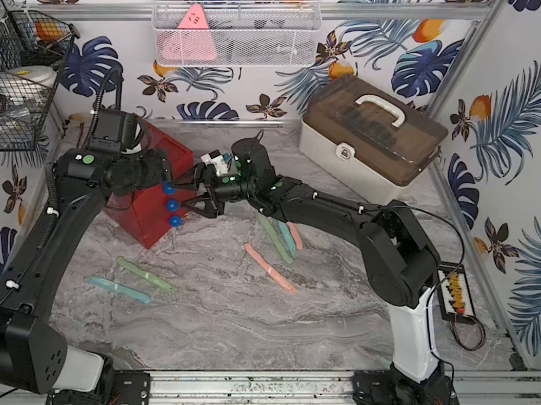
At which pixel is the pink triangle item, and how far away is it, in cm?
(192, 45), 89.4 cm
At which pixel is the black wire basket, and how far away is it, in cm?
(0, 96), 83.8 cm
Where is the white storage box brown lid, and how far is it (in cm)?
(352, 122), 94.6 cm
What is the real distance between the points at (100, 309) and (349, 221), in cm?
60.7
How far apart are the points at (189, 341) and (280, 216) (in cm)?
36.0
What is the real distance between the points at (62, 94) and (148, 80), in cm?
26.9
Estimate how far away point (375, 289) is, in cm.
56.9
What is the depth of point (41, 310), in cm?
43.5
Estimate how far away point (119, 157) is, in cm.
59.6
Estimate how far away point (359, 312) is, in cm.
86.8
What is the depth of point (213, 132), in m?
1.228
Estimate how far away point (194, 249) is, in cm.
96.6
